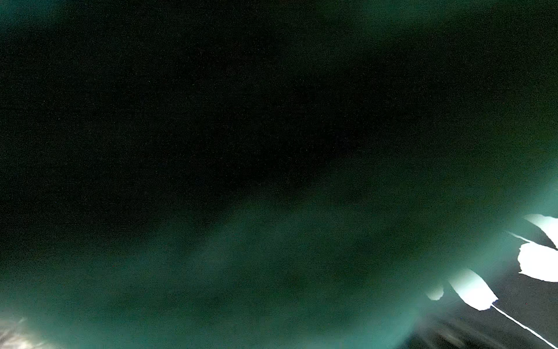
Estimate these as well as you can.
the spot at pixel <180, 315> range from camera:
7.9 centimeters
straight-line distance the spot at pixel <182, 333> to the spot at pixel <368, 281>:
7.6 centimeters
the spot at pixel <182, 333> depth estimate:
7.8 centimeters
